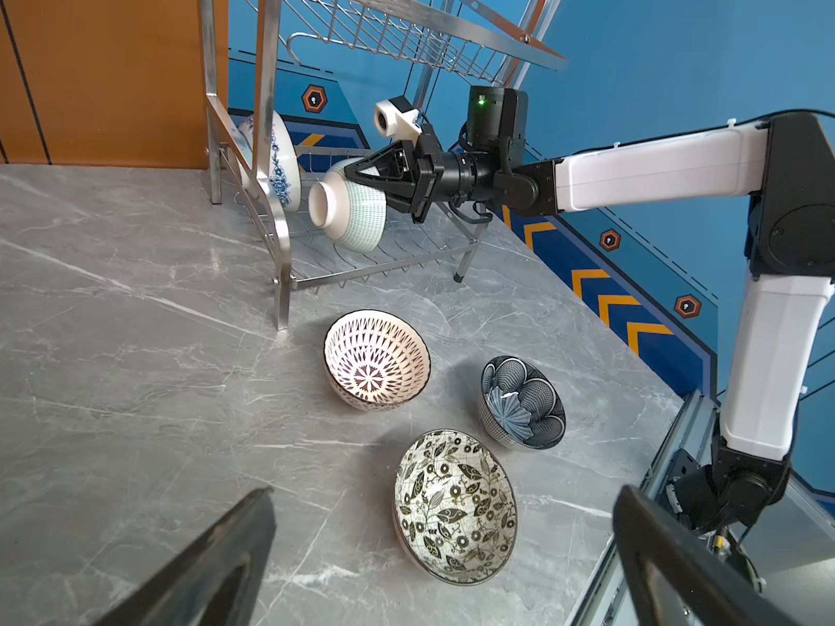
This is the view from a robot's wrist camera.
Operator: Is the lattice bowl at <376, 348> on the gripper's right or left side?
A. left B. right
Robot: A
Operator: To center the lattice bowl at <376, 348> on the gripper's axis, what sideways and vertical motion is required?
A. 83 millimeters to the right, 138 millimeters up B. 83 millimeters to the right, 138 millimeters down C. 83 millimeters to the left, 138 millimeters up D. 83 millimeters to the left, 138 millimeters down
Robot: D
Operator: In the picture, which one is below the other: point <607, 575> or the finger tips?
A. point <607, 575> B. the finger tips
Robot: A
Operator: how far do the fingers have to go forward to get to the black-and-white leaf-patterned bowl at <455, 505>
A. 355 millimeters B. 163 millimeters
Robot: B
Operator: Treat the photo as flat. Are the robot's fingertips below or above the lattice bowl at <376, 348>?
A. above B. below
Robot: B
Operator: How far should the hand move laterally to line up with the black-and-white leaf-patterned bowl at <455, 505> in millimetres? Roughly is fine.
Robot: 9 millimeters to the right.
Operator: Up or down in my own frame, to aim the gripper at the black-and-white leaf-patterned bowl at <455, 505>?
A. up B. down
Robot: B
